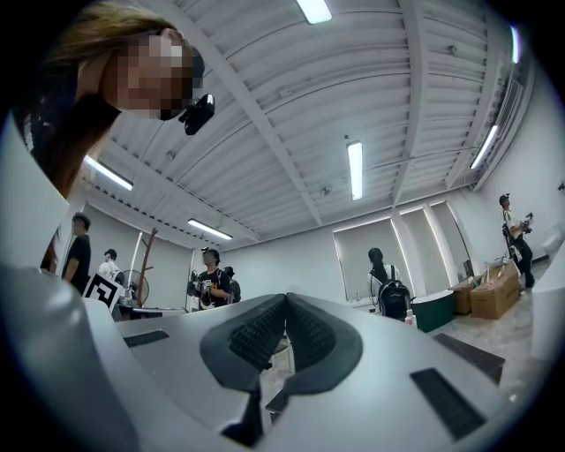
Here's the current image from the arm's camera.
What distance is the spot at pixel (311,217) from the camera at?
About 3.71 m.
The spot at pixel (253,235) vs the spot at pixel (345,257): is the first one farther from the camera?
Yes.
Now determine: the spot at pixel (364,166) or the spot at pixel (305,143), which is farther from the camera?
The spot at pixel (364,166).
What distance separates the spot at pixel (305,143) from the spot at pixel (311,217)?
About 2.21 m.
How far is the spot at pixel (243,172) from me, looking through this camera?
About 2.17 m.
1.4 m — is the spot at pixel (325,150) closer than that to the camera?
No.
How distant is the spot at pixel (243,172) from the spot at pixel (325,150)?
About 1.41 m.
